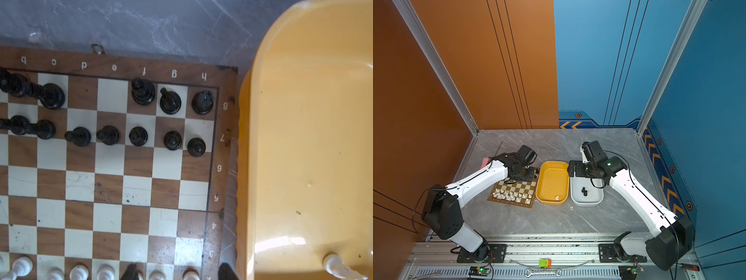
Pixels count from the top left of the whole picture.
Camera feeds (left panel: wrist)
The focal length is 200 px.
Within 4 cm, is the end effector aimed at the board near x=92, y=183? No.
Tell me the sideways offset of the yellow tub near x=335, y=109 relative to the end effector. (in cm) 14.7 cm to the right.
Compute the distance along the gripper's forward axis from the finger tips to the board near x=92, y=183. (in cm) Around 9.2 cm.
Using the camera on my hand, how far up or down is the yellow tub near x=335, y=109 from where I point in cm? 4.4 cm up.
